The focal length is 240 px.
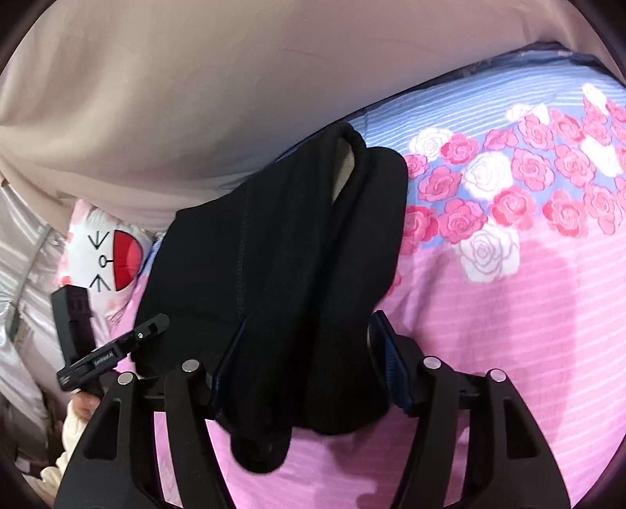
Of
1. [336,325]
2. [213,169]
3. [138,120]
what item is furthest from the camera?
[213,169]

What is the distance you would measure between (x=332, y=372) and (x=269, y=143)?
22.7cm

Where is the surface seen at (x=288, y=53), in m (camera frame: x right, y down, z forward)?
(-0.023, -0.166, 0.146)

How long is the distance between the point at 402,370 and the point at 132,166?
0.322 metres

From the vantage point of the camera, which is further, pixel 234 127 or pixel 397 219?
pixel 234 127

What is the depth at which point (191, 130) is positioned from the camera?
0.195 metres

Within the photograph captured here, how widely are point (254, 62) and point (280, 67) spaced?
23 millimetres

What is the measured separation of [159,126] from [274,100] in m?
0.120

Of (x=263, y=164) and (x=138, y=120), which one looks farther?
(x=263, y=164)

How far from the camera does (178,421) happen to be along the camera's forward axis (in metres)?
0.045

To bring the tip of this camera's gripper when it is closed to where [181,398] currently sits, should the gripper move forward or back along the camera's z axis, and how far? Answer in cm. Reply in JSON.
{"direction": "back", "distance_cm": 7.6}

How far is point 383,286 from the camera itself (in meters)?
0.116

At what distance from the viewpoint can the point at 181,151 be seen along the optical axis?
0.214 metres

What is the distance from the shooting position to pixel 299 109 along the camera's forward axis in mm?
202

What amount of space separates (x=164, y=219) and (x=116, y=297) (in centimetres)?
45.8

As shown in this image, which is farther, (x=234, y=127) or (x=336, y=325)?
(x=234, y=127)

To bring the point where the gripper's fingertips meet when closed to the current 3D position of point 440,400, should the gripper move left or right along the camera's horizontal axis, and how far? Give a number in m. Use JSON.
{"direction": "right", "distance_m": 0.033}

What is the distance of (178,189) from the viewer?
0.887ft

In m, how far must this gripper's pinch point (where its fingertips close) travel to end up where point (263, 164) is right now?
0.210

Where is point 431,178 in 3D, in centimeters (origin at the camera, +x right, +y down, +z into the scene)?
(6.9, -4.7, 12.9)

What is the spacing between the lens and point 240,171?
26.8 centimetres

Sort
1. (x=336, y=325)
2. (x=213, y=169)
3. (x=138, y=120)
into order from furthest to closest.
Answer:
1. (x=213, y=169)
2. (x=138, y=120)
3. (x=336, y=325)

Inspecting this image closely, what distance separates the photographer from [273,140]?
0.766 feet

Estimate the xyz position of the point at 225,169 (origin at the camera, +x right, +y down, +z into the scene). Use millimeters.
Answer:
(-108, -102, 259)

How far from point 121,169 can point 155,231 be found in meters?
0.185

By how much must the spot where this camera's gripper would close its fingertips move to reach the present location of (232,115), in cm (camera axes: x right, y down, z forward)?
(-8.1, -16.9, 6.2)

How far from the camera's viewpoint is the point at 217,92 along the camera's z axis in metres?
0.166
